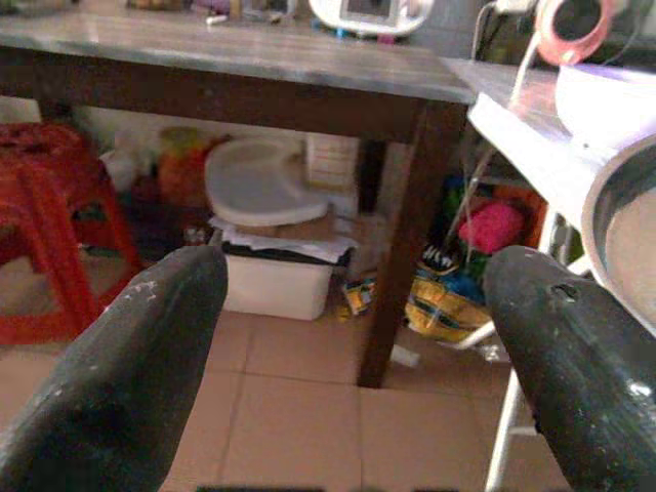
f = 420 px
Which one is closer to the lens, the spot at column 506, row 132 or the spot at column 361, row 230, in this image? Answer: the spot at column 506, row 132
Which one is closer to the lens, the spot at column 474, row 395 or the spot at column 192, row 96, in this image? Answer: the spot at column 192, row 96
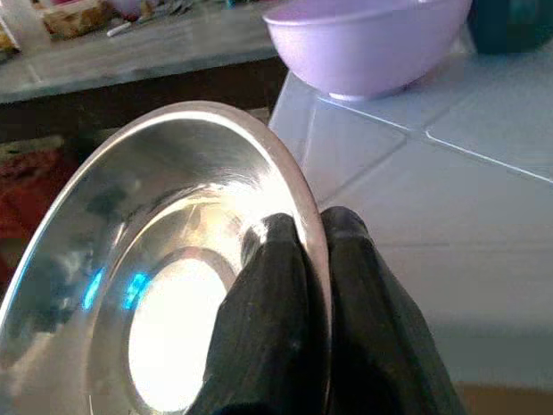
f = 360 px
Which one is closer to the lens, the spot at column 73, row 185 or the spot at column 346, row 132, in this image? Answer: the spot at column 73, row 185
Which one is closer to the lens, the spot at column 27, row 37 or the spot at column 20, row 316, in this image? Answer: the spot at column 20, row 316
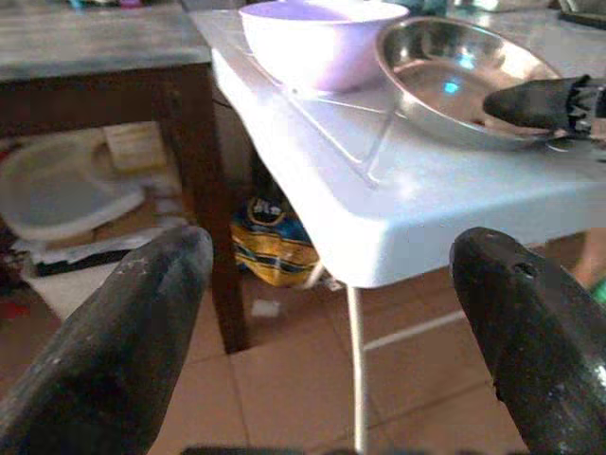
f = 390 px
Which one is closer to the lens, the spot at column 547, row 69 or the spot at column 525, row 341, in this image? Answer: the spot at column 525, row 341
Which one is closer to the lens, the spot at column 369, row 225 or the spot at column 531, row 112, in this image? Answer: the spot at column 369, row 225
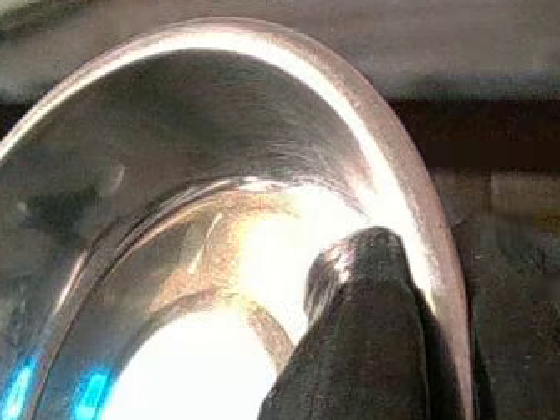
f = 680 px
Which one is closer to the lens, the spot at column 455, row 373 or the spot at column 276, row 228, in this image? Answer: the spot at column 455, row 373
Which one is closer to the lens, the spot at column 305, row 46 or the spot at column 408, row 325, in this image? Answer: the spot at column 408, row 325
